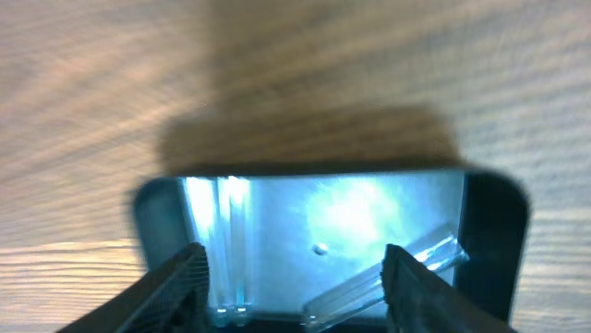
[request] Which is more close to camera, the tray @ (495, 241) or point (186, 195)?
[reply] the tray @ (495, 241)
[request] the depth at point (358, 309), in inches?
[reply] 7.9 in
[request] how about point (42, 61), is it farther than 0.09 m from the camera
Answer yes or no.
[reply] yes
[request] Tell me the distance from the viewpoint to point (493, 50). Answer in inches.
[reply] 5.7 in
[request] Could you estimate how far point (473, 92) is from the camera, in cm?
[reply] 15.2 cm
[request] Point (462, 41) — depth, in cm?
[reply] 14.6 cm
